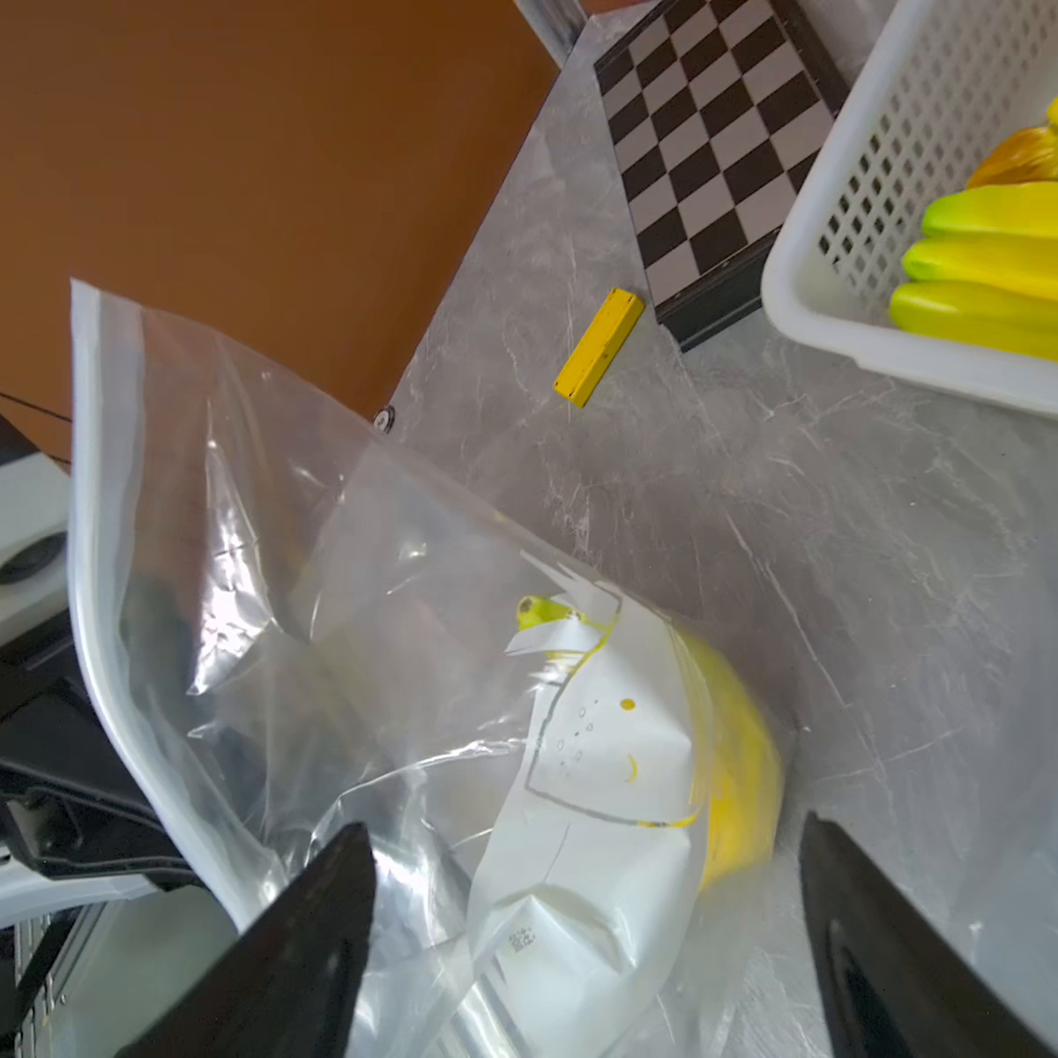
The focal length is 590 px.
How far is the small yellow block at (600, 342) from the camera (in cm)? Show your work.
True size ≈ 9.3 cm
Opposite edges: (566, 398), (631, 293)
Apparent size = √((631 − 566)² + (398 − 293)²) = 123 px
Depth = focal length × true size ÷ apparent size = 590 × 9.3 ÷ 123 = 44.6 cm
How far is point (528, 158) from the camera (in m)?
0.654
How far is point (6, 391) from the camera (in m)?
0.506
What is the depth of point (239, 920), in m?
0.144
